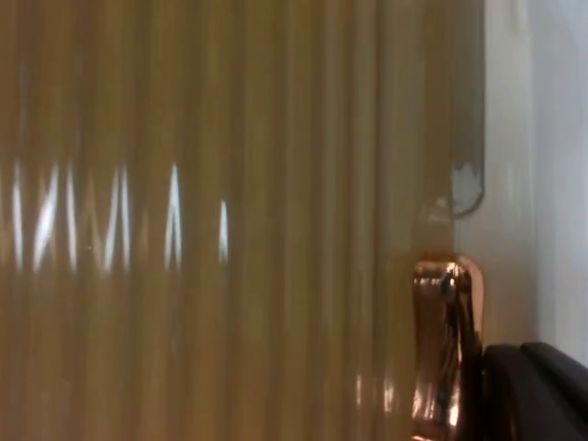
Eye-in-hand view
Question: Depth estimate for the spot at (498, 389), please. Use inches. Answer in a sentence.
Answer: The camera is 4.2 inches from the spot at (498, 389).

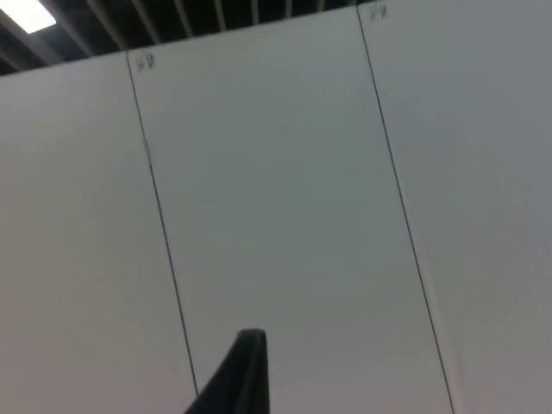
Question: Depth estimate for the spot at (364, 24), please. Use inches. Answer in a sentence.
Answer: The camera is 34.9 inches from the spot at (364, 24).

